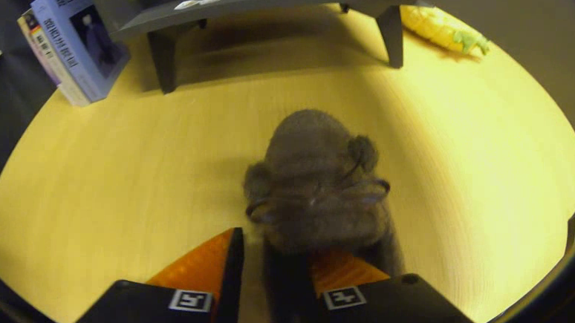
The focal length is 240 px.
Q1. Distance of the spot at pixel [153, 183] from the lens (meters)? Digits only.
A1. 0.215

Q2. Quick one: depth of the spot at pixel [371, 30] (meters)? Digits only.
A2. 0.344

Q3. The spot at pixel [397, 202]: how much farther than the spot at pixel [262, 305] (meters)? Digits only.
A3. 0.035

